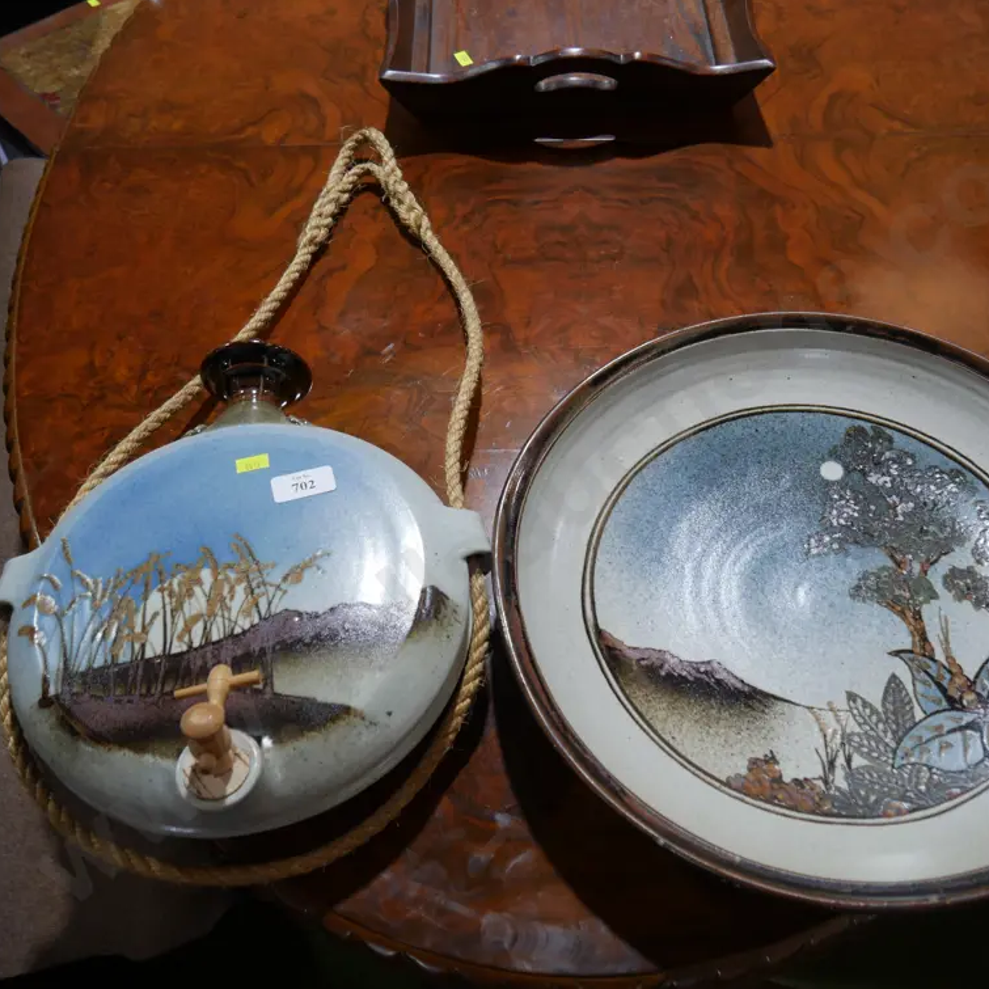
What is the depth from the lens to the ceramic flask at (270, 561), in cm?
67.9
